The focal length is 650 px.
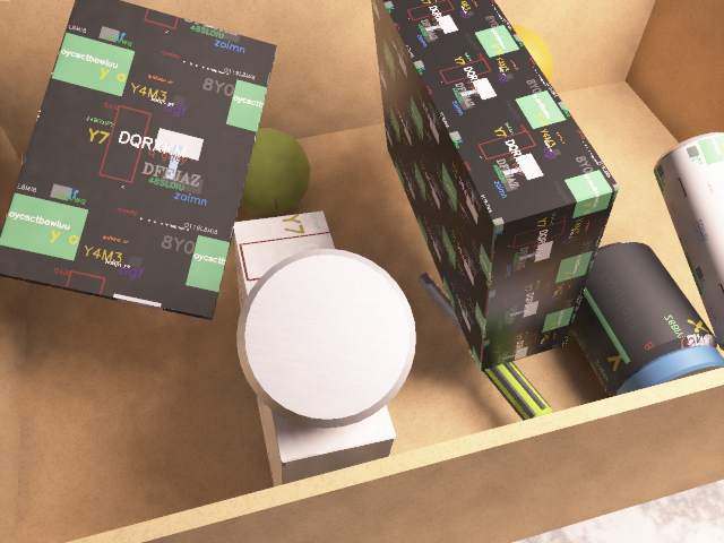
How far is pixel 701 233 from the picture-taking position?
0.399 m

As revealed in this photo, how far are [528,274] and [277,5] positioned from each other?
31.2cm

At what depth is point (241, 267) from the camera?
388 millimetres

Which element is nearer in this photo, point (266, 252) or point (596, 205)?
point (596, 205)

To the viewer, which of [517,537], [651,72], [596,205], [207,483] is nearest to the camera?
[596,205]

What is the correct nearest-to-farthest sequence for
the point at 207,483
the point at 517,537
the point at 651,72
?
the point at 517,537, the point at 207,483, the point at 651,72

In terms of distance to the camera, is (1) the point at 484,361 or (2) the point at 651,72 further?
(2) the point at 651,72

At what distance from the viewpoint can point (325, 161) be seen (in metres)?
0.594

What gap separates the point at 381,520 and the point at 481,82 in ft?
0.728

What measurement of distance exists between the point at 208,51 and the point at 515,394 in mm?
294

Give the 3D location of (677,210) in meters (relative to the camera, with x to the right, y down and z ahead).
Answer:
(0.203, -0.039, 0.416)

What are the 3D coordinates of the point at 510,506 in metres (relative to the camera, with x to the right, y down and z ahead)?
(0.075, 0.118, 0.324)

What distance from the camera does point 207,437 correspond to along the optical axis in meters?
0.428

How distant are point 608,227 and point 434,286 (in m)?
0.184

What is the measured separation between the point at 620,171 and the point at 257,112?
1.143 feet

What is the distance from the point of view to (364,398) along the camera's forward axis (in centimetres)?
29.8

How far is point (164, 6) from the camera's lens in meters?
0.482

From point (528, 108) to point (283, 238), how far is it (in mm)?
167

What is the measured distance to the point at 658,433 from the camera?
0.972 ft

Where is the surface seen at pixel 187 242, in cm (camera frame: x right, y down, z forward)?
(-10.5, -1.7, 38.9)

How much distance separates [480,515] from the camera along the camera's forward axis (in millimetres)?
322

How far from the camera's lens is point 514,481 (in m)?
0.292
